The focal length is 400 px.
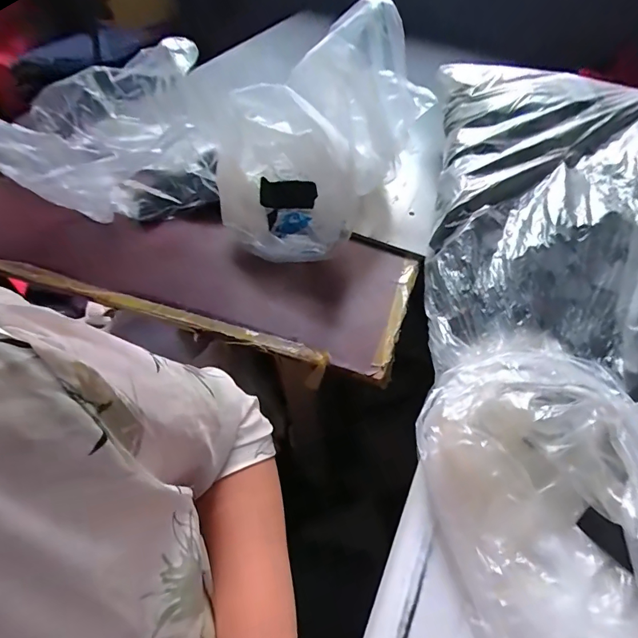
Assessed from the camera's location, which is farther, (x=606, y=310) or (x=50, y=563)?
(x=606, y=310)

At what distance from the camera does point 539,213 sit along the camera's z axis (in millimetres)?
536

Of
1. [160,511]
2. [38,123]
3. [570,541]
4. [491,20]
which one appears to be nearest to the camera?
[160,511]

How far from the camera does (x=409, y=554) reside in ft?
1.118

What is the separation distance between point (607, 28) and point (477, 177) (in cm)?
88.2

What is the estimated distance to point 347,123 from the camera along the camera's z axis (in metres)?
0.634

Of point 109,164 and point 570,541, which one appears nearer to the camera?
point 570,541

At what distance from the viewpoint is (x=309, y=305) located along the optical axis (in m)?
0.559

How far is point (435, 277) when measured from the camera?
0.531 meters

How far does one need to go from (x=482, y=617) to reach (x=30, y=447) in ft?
1.084

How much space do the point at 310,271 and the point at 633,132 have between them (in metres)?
0.508

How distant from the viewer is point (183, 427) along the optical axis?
0.286m

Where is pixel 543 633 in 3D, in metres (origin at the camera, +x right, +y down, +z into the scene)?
(0.171, 0.240, 0.284)

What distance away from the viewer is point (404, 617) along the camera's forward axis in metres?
0.307

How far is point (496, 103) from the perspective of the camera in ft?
2.211

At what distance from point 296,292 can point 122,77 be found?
397mm

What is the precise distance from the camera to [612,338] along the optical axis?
0.458 m

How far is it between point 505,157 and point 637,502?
483 millimetres

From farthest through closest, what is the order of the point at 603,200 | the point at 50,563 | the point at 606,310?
the point at 603,200, the point at 606,310, the point at 50,563

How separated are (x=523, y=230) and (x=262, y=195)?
0.368 m

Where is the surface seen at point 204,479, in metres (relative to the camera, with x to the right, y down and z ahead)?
(-0.086, 0.123, 0.305)

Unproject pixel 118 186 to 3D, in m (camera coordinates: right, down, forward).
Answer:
(-0.279, -0.185, 0.600)

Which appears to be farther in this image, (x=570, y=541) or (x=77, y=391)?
(x=570, y=541)
